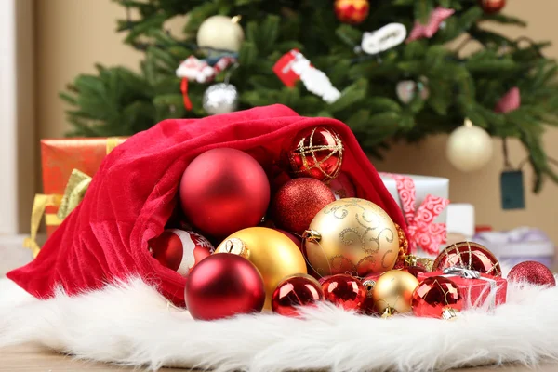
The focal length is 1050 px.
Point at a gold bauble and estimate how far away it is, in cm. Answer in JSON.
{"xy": [352, 239], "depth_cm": 107.9}
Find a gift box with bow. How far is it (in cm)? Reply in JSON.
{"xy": [65, 179], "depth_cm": 148.2}
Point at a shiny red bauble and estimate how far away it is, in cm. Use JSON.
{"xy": [224, 192], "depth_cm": 110.4}
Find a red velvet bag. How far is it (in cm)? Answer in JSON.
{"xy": [152, 200], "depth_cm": 110.8}
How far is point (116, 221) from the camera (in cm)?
111.9
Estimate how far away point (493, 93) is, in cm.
185.6
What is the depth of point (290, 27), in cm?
181.5
